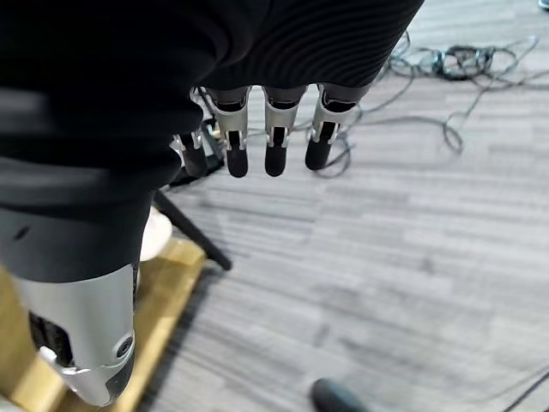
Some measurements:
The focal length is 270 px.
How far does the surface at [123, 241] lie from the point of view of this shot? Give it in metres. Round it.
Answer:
0.06 m.
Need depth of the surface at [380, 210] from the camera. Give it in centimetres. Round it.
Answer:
75 cm.
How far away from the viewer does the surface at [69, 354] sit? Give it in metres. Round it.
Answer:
0.06 m.
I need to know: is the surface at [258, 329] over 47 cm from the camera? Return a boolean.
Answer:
True
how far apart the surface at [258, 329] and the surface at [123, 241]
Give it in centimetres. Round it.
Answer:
68 cm.
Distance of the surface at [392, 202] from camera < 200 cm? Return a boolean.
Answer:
True
